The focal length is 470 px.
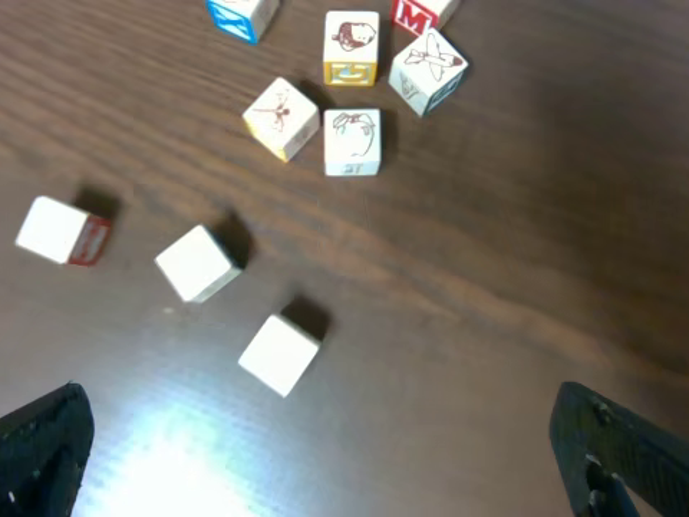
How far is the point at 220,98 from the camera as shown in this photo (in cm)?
28.5

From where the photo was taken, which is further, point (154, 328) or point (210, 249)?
point (154, 328)

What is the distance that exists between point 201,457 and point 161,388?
4.5 cm

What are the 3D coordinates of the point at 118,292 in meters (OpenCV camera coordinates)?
(-0.136, 0.020, 0.270)

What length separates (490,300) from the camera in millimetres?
273

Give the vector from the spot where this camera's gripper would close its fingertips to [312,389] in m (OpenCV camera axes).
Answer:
(-0.012, 0.041, 0.171)

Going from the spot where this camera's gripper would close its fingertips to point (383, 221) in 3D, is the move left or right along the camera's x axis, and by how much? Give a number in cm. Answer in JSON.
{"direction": "right", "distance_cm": 2.9}

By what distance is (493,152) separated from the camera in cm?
28.3

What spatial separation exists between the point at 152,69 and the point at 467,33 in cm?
19.8

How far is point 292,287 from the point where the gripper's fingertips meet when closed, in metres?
0.180

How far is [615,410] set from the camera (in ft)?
0.279

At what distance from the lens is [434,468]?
26.2cm

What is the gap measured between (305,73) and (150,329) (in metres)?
0.182

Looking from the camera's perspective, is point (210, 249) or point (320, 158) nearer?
point (210, 249)

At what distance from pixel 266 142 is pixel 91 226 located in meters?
0.110

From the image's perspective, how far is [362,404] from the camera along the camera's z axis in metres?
0.265

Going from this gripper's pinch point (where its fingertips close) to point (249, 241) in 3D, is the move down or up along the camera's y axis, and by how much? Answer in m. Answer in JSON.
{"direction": "up", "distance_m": 0.044}

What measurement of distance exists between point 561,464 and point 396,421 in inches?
6.93

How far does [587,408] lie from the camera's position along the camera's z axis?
0.289ft

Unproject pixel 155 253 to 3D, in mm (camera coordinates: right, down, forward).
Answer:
(-114, -3, 273)

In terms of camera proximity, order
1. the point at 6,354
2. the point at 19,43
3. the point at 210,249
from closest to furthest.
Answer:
the point at 210,249
the point at 6,354
the point at 19,43

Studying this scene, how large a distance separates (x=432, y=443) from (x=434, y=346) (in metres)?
0.053

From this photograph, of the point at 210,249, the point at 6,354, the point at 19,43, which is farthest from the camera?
the point at 19,43

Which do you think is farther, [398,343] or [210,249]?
[398,343]

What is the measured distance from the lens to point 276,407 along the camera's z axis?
26.4 centimetres

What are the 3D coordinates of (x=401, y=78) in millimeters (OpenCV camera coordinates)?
(32, -102, 267)

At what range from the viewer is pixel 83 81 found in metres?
0.284
